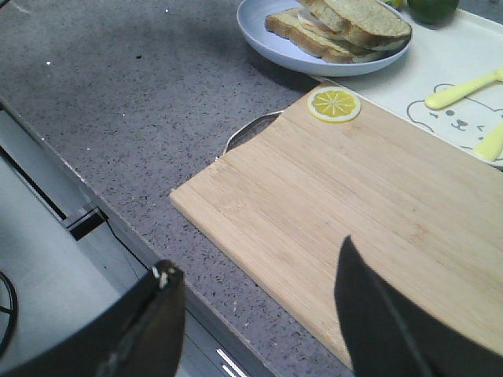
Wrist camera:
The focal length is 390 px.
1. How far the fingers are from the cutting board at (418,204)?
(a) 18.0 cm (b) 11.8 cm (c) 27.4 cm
c
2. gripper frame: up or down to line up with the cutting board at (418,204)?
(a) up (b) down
b
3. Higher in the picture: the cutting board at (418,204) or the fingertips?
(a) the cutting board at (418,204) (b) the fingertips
a
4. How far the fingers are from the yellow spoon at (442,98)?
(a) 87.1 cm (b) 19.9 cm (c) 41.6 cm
c
